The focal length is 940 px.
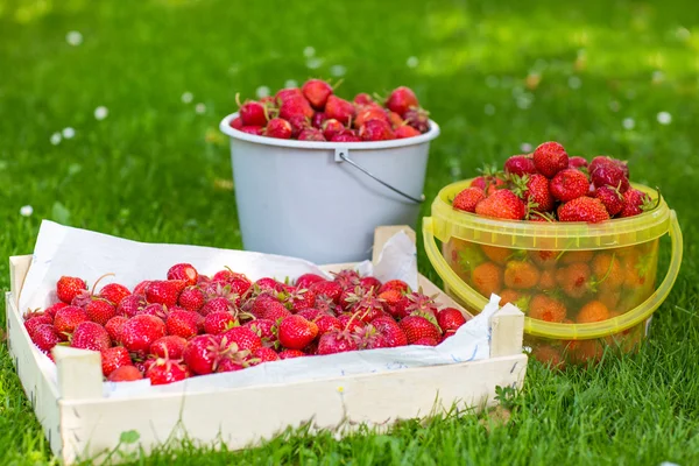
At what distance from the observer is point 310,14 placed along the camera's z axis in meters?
5.48

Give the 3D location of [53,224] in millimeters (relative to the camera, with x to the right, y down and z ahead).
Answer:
(-704, -21, 2242)

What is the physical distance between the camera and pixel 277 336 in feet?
6.56

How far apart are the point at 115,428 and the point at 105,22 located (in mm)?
4064

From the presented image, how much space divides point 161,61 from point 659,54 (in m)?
2.74

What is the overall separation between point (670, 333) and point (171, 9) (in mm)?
4077

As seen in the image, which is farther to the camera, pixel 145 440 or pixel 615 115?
pixel 615 115

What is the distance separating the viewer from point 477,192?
7.33 feet

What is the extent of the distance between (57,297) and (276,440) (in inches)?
30.4

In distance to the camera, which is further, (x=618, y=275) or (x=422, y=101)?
(x=422, y=101)

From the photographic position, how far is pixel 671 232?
229 centimetres

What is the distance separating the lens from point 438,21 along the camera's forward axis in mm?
5695

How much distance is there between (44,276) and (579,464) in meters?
1.28

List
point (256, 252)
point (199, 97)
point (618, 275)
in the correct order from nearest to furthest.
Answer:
point (618, 275) → point (256, 252) → point (199, 97)

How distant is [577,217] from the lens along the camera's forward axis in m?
2.11

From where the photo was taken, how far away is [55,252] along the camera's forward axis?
2250 mm

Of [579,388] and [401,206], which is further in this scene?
[401,206]

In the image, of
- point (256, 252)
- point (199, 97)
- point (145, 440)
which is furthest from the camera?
point (199, 97)

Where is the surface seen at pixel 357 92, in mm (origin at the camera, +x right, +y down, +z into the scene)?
(35, -641, 4316)

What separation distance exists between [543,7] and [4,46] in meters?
3.40

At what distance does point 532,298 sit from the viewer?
2.14 m

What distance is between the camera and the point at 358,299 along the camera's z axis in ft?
7.16

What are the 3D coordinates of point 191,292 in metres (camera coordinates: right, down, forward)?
(-0.36, 0.14, 2.15)
